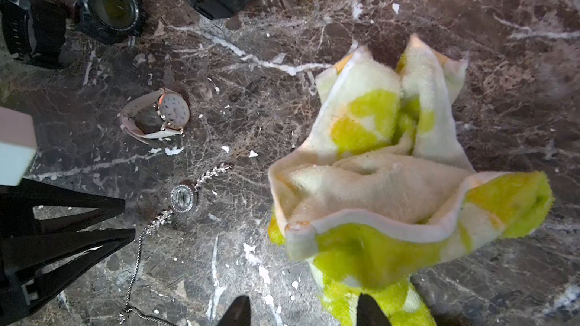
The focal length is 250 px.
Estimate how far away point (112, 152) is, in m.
0.266
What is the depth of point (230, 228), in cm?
22.7
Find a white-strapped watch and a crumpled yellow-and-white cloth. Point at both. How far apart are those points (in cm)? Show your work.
White-strapped watch: at (174, 110), depth ≈ 22.9 cm
Crumpled yellow-and-white cloth: at (392, 186), depth ≈ 12.9 cm
Offset in the image plane ≈ 17.2 cm
Depth offset = 22.9 - 12.9 = 10.0 cm
Straight-line distance = √(offset in the image plane² + depth offset²) = √(17.2² + 10.0²) = 19.9 cm
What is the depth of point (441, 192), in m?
0.136
